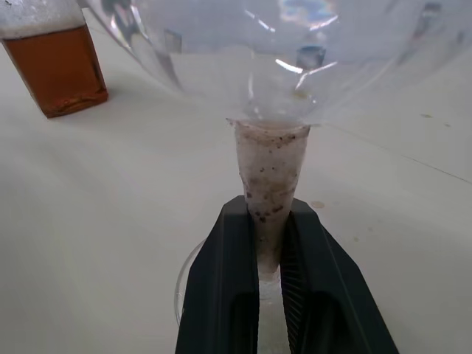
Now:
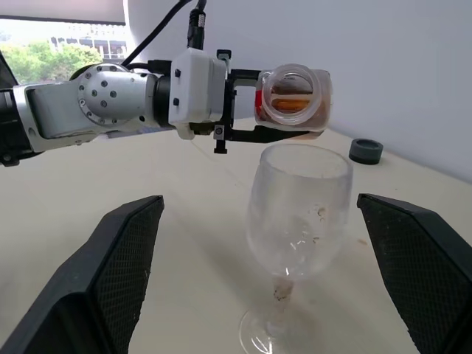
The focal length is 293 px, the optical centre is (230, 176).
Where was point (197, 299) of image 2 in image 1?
[73, 265]
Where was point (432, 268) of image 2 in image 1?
on the gripper
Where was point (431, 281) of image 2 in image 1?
on the gripper
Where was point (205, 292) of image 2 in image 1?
[93, 246]
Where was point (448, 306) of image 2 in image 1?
on the gripper
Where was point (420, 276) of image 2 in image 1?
on the gripper
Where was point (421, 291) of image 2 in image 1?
on the gripper
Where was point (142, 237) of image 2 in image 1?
on the gripper
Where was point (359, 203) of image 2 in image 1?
on the gripper
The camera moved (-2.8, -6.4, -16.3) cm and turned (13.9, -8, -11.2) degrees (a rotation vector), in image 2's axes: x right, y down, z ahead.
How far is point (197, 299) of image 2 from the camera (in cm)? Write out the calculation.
Match in image 1: (73, 265)
Lens distortion: small
With the camera's turn undone = (73, 265) rotated by (-13.9, 8, 11.2) degrees = (89, 310)
Shift in x = 89 - 197 = -108 px
Pixels from centre = 89 - 230 = -141 px
Depth = (focal length * move right - pixels from centre * move ahead) / shift = (293 * (-2.8) - (-141) * (-16.3)) / (-108) = (-820.4 - 2298.3) / (-108) = -3118.7 / (-108) = 28.9 cm
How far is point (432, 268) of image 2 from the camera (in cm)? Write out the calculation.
Match in image 1: it moves with the camera, so can't triangulate
Estimated depth: about 6.6 cm
